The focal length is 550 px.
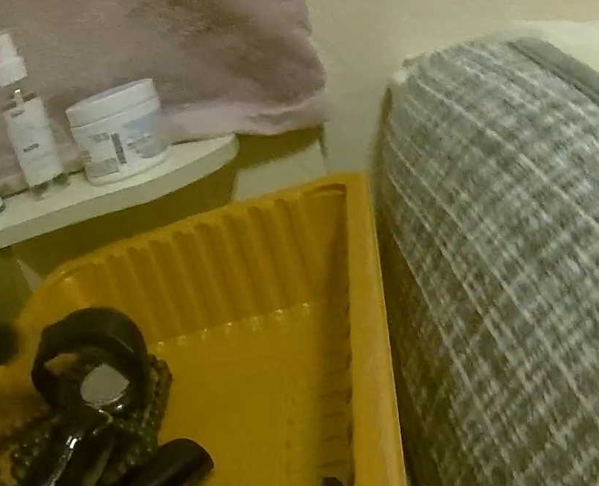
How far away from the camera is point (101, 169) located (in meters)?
0.346

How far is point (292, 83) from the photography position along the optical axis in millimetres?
381

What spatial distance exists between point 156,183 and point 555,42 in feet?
0.826

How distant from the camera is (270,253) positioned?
294 mm

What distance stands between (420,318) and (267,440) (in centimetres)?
8.4

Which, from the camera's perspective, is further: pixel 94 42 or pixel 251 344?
pixel 94 42

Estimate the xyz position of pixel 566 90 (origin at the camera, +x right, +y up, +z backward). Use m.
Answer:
(0.101, 0.064, -0.191)

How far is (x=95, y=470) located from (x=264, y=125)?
0.262 meters

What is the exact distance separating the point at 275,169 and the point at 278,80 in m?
0.077

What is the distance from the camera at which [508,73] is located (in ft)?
0.703

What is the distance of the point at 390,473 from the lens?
0.106 m

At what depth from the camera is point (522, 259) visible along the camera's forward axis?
16.2cm

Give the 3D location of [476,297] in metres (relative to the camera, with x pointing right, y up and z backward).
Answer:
(0.058, -0.017, -0.174)

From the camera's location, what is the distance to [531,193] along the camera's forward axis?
17.0 cm

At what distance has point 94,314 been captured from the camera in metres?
0.268

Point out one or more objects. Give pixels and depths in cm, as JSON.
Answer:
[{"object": "yellow tray", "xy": [278, 309], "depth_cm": 30.0}, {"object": "dark beads", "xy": [146, 412], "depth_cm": 25.3}, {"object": "watch", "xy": [95, 368], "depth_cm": 26.3}]

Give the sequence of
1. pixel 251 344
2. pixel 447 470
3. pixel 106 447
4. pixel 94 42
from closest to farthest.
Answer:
pixel 447 470
pixel 106 447
pixel 251 344
pixel 94 42

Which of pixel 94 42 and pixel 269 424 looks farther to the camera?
pixel 94 42
